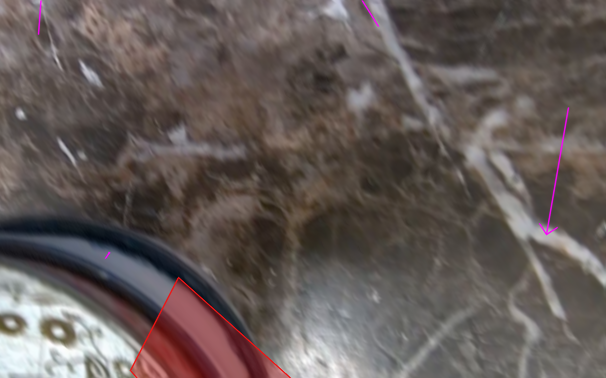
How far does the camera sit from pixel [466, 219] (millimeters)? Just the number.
160
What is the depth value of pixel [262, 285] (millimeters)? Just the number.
164
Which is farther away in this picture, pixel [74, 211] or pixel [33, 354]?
pixel [74, 211]
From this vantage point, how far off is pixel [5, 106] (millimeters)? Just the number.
158
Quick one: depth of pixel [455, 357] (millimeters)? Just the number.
166
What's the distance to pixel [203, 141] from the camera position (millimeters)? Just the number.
159
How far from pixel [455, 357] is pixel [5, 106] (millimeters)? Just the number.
182
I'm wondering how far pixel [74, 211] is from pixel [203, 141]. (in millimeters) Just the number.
56
